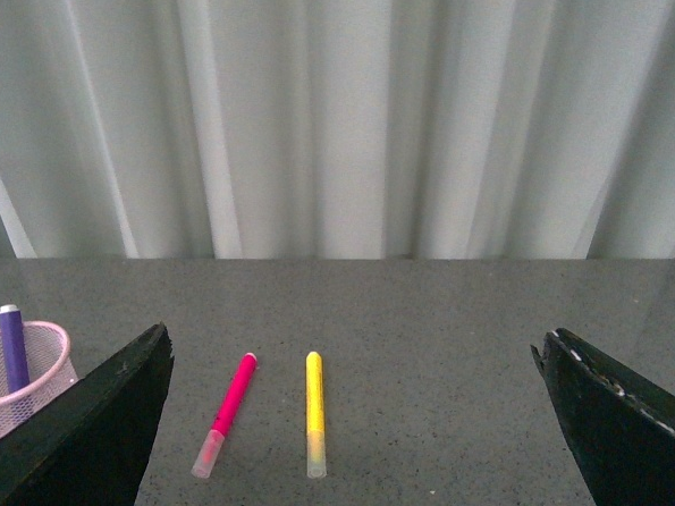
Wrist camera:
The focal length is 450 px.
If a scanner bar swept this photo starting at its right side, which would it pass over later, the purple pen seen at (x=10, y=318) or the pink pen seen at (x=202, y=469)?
The purple pen
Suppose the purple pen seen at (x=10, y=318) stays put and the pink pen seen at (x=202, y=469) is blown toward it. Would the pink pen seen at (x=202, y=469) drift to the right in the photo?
No
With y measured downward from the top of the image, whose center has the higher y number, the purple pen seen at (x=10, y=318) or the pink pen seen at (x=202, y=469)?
The pink pen
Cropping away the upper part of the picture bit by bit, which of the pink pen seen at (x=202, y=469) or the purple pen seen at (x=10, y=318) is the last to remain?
The pink pen
